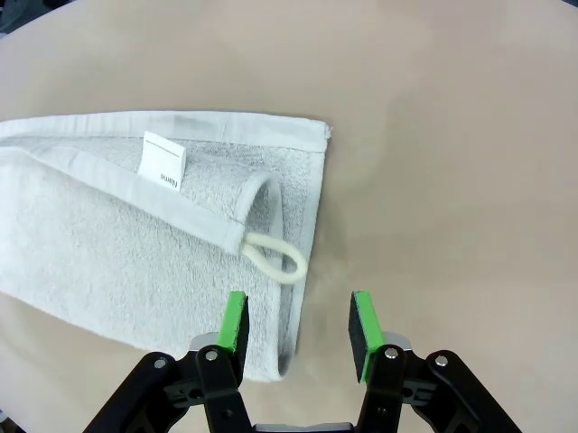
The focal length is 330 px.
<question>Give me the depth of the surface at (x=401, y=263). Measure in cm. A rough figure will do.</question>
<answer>The surface at (x=401, y=263) sits 17 cm from the camera.</answer>
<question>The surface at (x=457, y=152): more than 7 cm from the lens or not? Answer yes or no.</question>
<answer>Yes.</answer>
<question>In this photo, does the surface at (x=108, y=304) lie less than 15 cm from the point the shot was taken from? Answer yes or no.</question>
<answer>No.</answer>
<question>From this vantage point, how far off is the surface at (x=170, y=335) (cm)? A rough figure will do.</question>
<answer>The surface at (x=170, y=335) lies at roughly 21 cm from the camera.</answer>
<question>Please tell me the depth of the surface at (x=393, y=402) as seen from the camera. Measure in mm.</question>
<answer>The surface at (x=393, y=402) lies at roughly 77 mm from the camera.</answer>
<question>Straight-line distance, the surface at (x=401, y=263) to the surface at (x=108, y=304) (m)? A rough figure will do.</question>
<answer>The surface at (x=108, y=304) lies at a distance from the surface at (x=401, y=263) of about 0.21 m.</answer>
